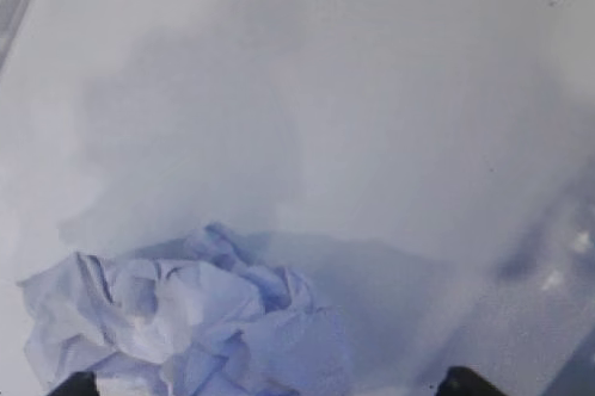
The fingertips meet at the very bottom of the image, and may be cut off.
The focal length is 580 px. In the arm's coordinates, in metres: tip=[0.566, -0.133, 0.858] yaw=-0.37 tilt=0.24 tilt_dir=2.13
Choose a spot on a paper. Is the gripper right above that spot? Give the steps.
Paper: at (191, 346)
Where the gripper would land: (270, 372)
Gap right in the image ~ -0.019 m
Gap up in the image ~ 0.002 m
Image right, in the arm's axes = (cos(yaw), sin(yaw)) = (cos(-0.37), sin(-0.37)) = (0.932, -0.362)
Image up, in the arm's axes = (-sin(yaw), cos(yaw)) = (0.362, 0.932)
Move = gap right * image right + gap up * image up = -0.019 * (0.932, -0.362) + 0.002 * (0.362, 0.932) = (-0.017, 0.009) m
New position = tip + move = (0.566, -0.133) + (-0.017, 0.009) = (0.549, -0.124) m
Length of the move = sqrt((-0.017)**2 + 0.009**2) = 0.019 m
Lined up (within 0.02 m)? 0.019 < 0.02, so yes
